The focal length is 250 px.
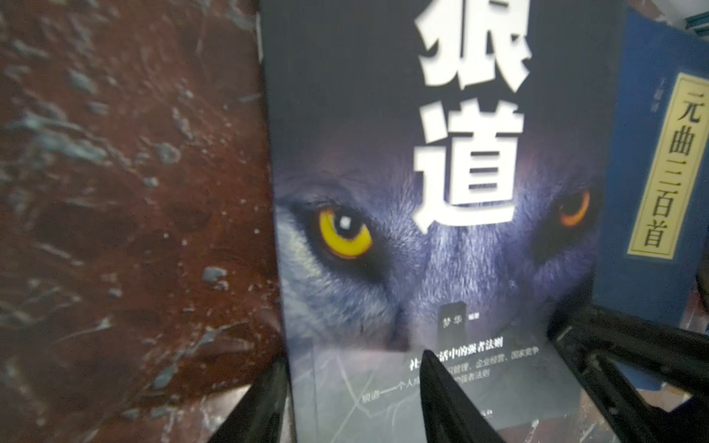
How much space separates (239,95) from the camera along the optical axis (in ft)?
0.246

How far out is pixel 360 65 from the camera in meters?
0.075

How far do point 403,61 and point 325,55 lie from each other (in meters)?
0.025

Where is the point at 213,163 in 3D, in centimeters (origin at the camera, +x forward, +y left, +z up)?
(7.5, 4.3, 1.6)

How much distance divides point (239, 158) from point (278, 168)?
0.050 feet

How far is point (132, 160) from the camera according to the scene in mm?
67

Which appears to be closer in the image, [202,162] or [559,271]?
[202,162]

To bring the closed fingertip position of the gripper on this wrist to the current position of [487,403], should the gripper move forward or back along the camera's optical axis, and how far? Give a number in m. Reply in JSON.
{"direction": "forward", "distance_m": 0.024}

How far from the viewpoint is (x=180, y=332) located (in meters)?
0.080

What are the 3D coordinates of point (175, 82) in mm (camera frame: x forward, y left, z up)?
(68, 49, 36)

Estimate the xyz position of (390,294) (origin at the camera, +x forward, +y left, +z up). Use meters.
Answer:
(0.093, -0.014, -0.026)

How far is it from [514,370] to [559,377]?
3.2 centimetres

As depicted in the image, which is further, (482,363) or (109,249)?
(482,363)

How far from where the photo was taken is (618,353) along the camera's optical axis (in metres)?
0.104

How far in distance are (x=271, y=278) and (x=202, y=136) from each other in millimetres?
48

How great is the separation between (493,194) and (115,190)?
0.125 m

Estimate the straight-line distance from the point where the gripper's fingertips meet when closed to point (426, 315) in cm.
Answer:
3.3

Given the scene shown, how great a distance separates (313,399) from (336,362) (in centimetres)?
1.5

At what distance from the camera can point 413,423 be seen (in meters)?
0.107

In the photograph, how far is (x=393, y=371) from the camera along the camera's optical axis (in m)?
0.100

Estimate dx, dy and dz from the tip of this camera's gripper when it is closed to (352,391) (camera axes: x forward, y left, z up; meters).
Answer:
(0.000, 0.000, -0.011)

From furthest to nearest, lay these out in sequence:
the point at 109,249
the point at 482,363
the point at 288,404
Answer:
the point at 482,363 → the point at 288,404 → the point at 109,249

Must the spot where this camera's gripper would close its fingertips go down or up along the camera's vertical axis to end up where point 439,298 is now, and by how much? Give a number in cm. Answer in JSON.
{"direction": "up", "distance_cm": 2.1}

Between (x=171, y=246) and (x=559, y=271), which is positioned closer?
(x=171, y=246)

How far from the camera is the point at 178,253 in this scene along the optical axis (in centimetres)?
7.6

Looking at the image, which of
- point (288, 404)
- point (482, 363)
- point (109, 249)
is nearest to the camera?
point (109, 249)

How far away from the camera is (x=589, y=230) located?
0.386ft
